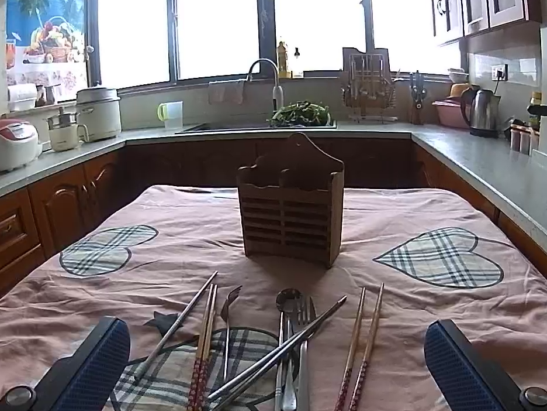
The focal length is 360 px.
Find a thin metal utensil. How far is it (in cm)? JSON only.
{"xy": [145, 365], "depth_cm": 33.0}
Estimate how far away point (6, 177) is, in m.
1.113
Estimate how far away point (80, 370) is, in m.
0.079
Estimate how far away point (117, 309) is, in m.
0.419
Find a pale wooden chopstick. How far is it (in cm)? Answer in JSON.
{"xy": [372, 333], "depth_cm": 36.2}
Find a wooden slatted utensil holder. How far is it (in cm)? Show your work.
Position in the image: (291, 193)
Endpoints: (286, 256), (293, 134)
Size in pixels = √((293 − 286)² + (256 − 134)²) = 122 px
Real size ≈ 18.7 cm
Distance from the camera = focal length × real size / size in pixels = 360 × 18.7 / 122 = 55.2 cm
